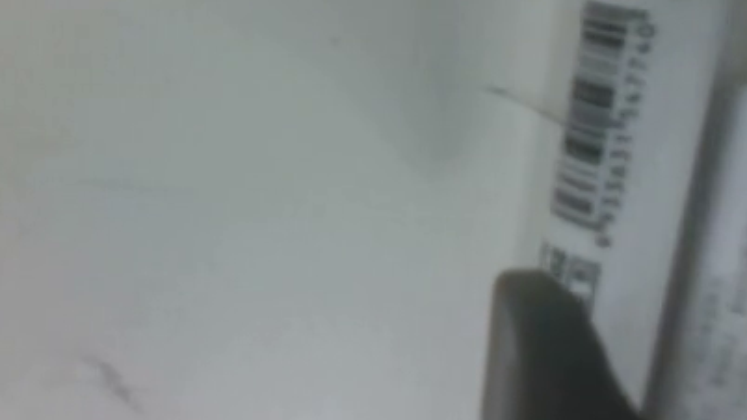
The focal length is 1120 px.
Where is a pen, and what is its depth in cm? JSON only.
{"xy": [623, 93], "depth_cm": 12.8}
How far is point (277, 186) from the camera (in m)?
0.14
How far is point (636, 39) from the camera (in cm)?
12.6
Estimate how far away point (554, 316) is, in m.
0.10
